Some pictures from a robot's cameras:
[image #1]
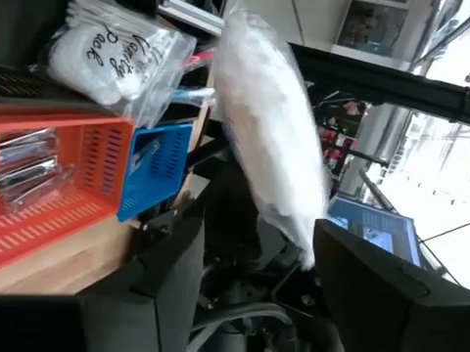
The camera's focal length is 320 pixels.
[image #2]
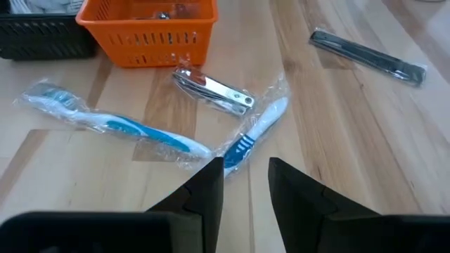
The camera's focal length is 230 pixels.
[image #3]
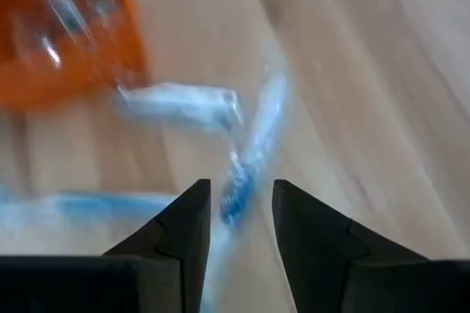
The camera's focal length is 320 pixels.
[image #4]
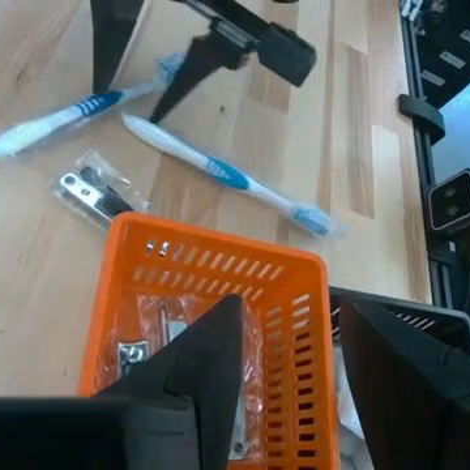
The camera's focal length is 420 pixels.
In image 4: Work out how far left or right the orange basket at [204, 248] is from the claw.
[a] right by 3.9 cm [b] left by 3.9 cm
[b]
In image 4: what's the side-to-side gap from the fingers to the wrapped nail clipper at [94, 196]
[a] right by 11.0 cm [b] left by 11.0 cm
[b]
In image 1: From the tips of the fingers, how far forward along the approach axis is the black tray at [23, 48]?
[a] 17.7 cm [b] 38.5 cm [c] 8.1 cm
[a]
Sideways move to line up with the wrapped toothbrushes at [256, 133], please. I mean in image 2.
right by 1.5 cm
